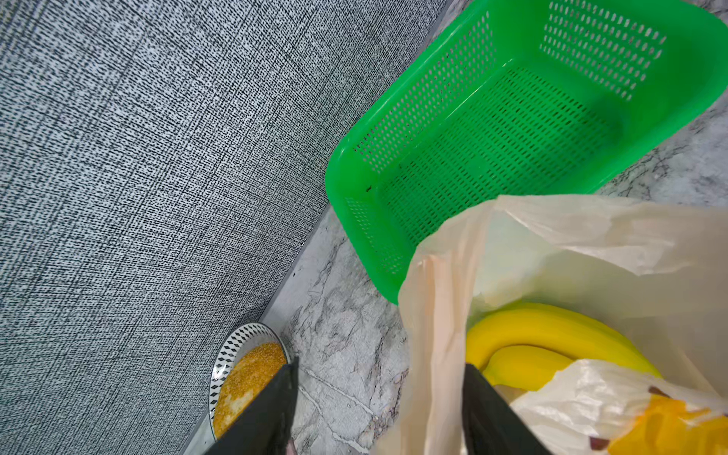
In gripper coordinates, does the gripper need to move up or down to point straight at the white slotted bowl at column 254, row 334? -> Down.
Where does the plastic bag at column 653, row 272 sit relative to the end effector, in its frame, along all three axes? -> 0.152 m right; 0.008 m up; 0.050 m forward.
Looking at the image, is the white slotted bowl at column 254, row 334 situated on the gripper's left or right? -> Left.
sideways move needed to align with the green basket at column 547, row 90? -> 0.236 m right.
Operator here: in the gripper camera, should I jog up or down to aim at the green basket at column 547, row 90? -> Up.
